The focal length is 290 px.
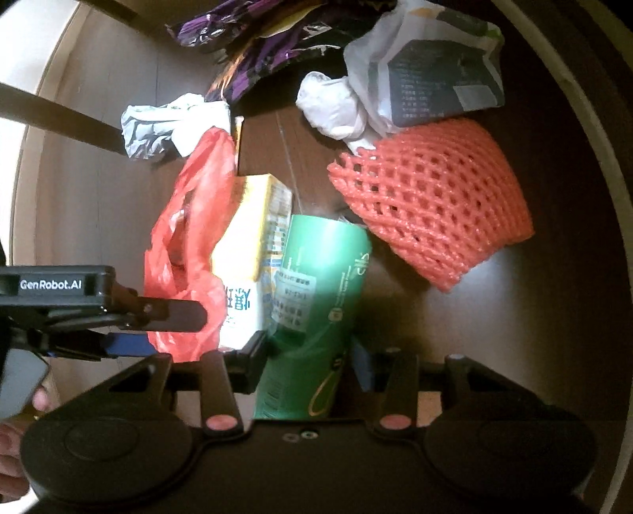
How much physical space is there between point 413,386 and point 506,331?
0.410ft

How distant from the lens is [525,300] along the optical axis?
5.88 inches

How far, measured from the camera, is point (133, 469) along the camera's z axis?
3.6 cm

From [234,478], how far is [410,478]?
3.1 cm

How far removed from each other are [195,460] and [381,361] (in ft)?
0.235

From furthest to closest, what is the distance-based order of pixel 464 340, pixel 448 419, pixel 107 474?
pixel 464 340, pixel 448 419, pixel 107 474

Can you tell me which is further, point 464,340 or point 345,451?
point 464,340

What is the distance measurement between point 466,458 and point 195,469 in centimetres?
5.0

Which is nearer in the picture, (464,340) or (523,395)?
(523,395)

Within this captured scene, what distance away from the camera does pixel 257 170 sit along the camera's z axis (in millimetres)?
206

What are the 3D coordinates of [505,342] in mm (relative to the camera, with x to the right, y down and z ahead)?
(122, 47, 153)

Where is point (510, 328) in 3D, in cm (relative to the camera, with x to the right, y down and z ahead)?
(12.4, 3.8, 15.2)

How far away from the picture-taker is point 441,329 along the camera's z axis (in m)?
0.166

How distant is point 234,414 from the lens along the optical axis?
6.0 cm

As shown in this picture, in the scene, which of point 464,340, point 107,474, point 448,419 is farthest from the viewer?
point 464,340

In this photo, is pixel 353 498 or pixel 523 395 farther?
pixel 523 395

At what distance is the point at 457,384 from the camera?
70 mm

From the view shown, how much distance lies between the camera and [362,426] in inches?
2.22

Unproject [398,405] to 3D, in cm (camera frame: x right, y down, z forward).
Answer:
(2.1, 3.3, 6.3)

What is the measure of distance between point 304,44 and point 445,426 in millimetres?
207

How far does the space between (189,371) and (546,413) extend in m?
0.103

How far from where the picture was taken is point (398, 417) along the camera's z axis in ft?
0.190

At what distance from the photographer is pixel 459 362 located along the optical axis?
82 mm
